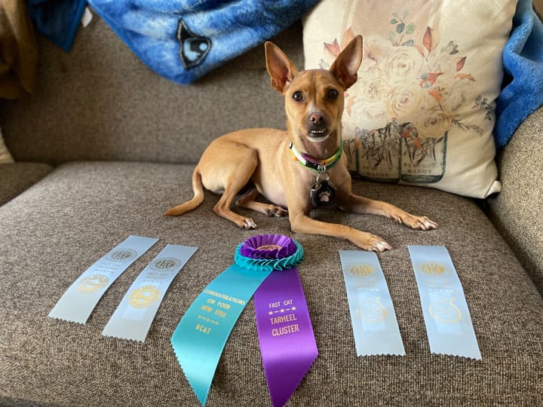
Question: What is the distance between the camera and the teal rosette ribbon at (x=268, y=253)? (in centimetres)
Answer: 78.6

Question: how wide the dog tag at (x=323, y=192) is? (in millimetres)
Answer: 44

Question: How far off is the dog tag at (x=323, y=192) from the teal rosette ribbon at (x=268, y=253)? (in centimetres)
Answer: 19.5

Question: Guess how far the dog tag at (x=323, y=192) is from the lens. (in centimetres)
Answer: 93.3

